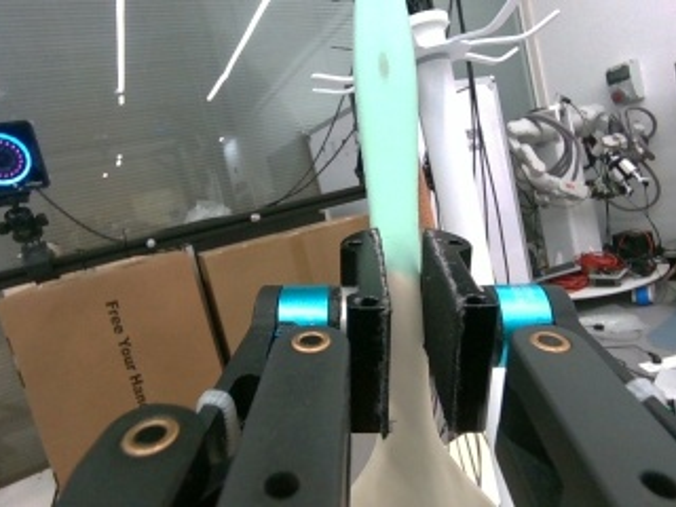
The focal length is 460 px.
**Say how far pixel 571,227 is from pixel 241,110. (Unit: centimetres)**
approx 214.4 centimetres

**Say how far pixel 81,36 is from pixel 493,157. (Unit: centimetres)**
approx 225.5 centimetres

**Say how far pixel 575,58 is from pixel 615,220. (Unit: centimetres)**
approx 120.0 centimetres

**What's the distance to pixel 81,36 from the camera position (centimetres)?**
Maybe 245.1 centimetres.

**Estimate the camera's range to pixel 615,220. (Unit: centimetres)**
317.1 centimetres, roughly.

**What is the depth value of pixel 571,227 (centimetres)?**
Roughly 276.7 centimetres.

